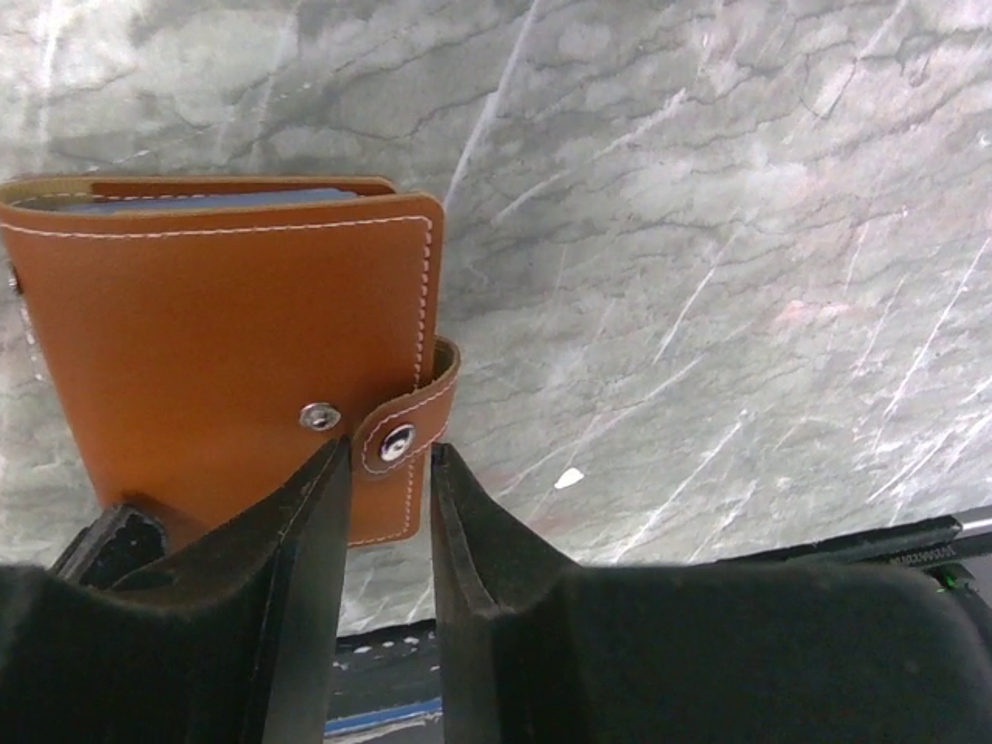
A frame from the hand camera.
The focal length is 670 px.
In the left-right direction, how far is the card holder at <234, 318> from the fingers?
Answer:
left 2.9 centimetres
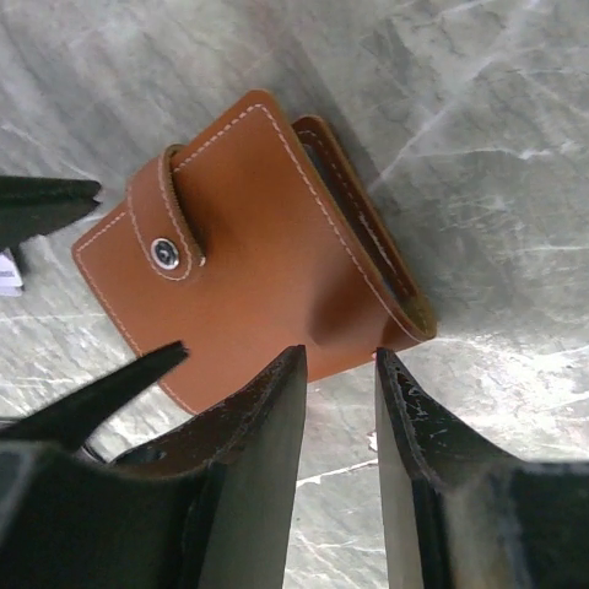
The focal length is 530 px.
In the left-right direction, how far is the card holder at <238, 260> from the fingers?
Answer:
left 3.0 centimetres
